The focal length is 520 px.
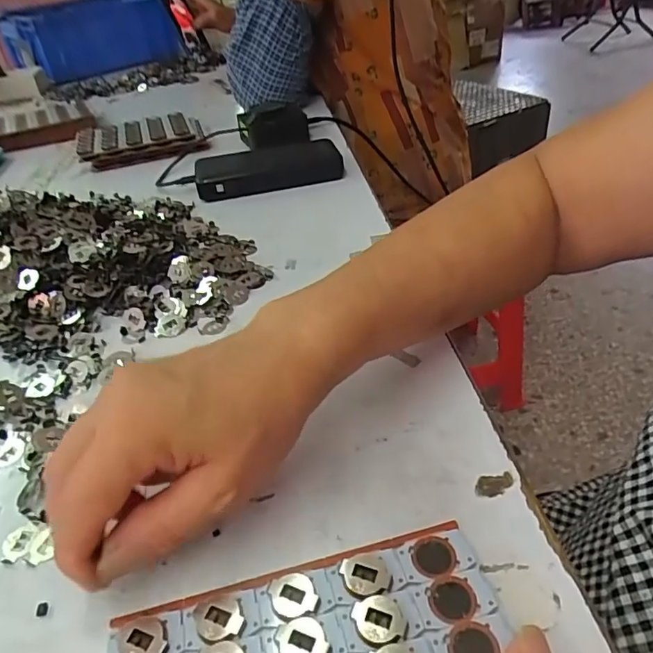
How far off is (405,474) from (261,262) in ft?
0.765

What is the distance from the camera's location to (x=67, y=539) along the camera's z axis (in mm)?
192

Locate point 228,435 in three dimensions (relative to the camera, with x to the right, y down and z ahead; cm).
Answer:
(-3.7, 4.1, 19.6)

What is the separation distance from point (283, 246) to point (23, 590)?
0.313 metres

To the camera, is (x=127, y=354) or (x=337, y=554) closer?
(x=337, y=554)

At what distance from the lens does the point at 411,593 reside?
0.208 metres

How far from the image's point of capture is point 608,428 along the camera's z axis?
1199mm

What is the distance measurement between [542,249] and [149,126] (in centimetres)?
54.8

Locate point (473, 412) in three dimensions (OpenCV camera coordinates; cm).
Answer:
(8.0, 4.7, 28.2)

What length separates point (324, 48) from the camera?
0.745 meters

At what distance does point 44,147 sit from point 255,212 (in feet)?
1.229

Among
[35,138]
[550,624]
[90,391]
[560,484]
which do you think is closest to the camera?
[550,624]

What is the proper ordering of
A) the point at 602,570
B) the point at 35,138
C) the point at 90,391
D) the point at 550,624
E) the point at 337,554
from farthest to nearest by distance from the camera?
the point at 35,138 → the point at 90,391 → the point at 602,570 → the point at 337,554 → the point at 550,624

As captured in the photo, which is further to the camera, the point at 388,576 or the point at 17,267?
the point at 17,267

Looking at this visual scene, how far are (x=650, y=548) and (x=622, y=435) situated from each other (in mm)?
1083

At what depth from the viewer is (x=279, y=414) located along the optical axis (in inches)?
8.00

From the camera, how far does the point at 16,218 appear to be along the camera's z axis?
41.0 centimetres

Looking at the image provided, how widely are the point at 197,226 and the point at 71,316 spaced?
0.134 m

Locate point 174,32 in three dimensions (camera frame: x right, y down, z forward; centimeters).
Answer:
(-31.0, -59.8, 105.4)

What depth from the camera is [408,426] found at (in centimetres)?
27.9

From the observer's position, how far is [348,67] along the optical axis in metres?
0.782

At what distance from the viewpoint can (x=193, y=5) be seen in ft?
3.425
